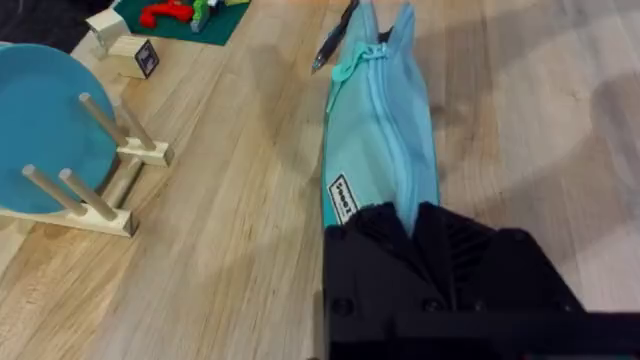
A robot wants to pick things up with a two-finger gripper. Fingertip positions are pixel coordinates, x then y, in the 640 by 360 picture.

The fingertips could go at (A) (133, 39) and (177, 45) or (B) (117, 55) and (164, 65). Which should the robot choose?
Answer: B

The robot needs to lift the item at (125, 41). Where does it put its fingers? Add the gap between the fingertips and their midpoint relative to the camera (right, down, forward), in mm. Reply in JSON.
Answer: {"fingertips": [[124, 86], [157, 43]], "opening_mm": 68, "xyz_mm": [-182, -124, 378]}

